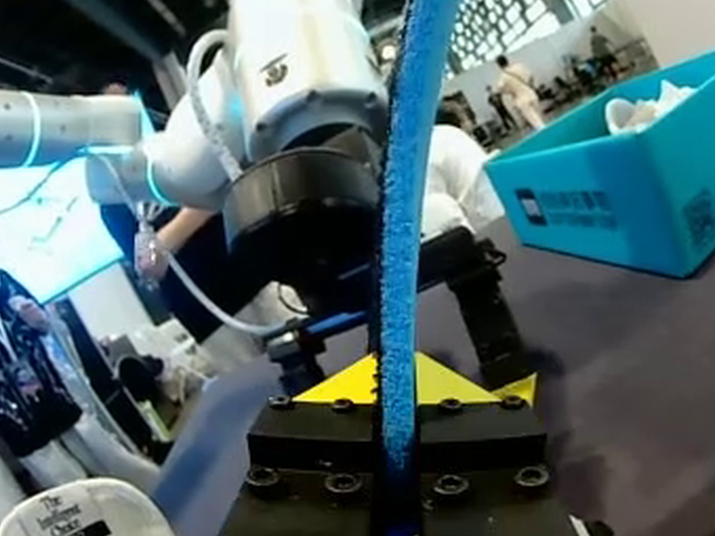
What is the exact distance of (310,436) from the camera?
8.1 centimetres

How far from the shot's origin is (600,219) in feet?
1.326

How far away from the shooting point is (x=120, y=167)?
0.563 metres

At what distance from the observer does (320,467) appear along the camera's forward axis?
0.265 ft

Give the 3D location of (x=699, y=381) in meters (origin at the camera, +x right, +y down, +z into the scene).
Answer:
(0.214, 0.085, 0.217)

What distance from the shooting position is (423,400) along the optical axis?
0.093 m

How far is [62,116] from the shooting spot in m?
0.474

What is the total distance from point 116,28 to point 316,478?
21.762 feet

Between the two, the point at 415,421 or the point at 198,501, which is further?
the point at 198,501

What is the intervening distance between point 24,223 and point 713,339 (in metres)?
2.148

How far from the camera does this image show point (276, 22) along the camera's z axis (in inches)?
9.93

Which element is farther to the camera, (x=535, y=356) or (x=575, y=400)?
(x=535, y=356)

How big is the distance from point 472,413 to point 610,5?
293.49 inches

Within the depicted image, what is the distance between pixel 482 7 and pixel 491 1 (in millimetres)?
204

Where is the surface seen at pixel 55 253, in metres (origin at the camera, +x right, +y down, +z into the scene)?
(-1.300, -0.003, 1.589)

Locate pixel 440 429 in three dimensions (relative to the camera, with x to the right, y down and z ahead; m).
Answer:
(0.015, 0.032, 0.081)

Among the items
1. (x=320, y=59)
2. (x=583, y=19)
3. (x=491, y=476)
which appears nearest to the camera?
(x=491, y=476)

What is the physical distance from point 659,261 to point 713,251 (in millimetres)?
57

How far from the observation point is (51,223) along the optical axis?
1578mm

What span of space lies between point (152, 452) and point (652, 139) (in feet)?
10.384

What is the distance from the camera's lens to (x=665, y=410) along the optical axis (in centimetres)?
22.0

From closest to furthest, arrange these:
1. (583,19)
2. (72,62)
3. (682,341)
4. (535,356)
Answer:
(682,341)
(535,356)
(72,62)
(583,19)

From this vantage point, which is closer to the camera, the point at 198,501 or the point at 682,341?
the point at 682,341
